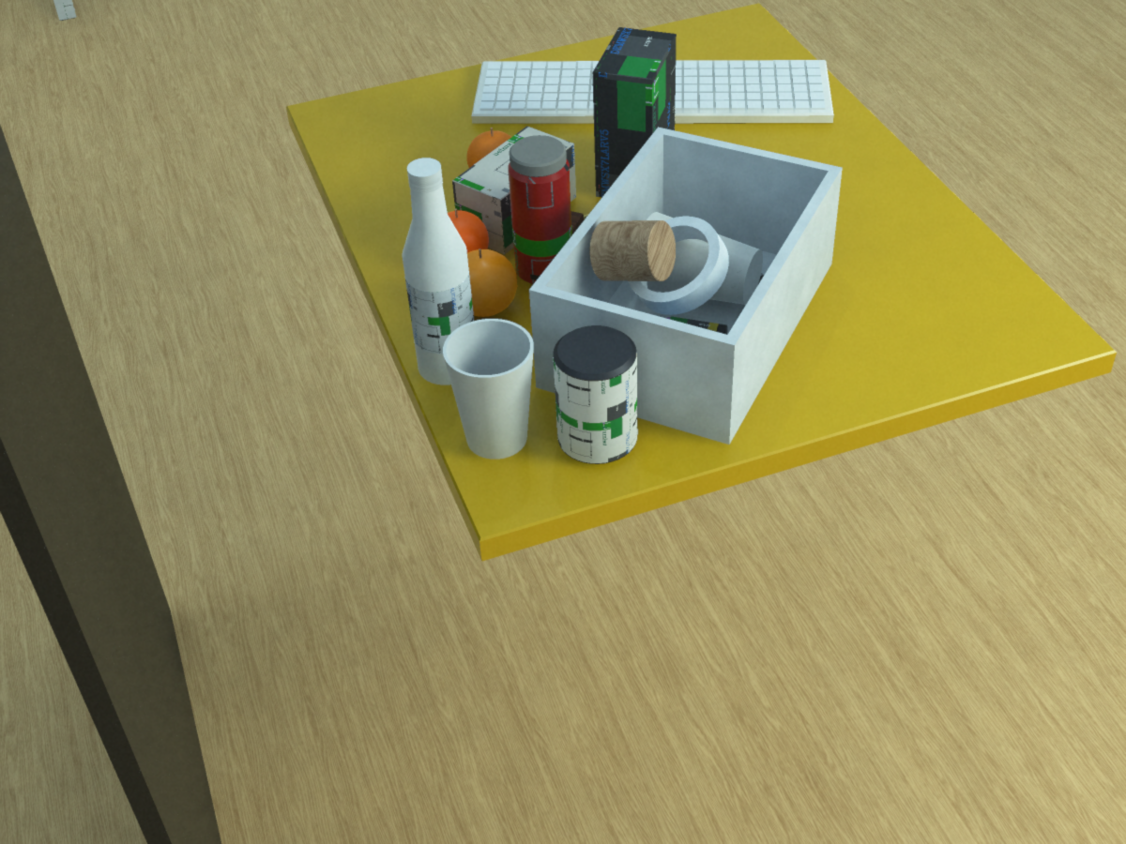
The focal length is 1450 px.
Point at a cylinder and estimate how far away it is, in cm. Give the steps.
Location: (632, 250)
Edge pixels: (590, 250), (675, 250)
Size in pixels = 675 − 590 = 85 px
True size ≈ 8.1 cm
Distance from the camera = focal length × true size / size in pixels = 1450 × 8.1 / 85 = 138.2 cm
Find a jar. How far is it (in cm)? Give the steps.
Location: (539, 203)
Edge pixels: (512, 211), (570, 206)
Size in pixels = √((570 − 512)² + (211 − 206)²) = 58 px
True size ≈ 5.9 cm
Distance from the camera = focal length × true size / size in pixels = 1450 × 5.9 / 58 = 147.5 cm
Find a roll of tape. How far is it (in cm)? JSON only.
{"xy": [704, 279], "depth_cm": 136.7}
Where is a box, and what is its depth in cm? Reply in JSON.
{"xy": [631, 98], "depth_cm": 153.9}
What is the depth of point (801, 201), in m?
1.485
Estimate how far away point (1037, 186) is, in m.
3.087
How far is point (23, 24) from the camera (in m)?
3.802
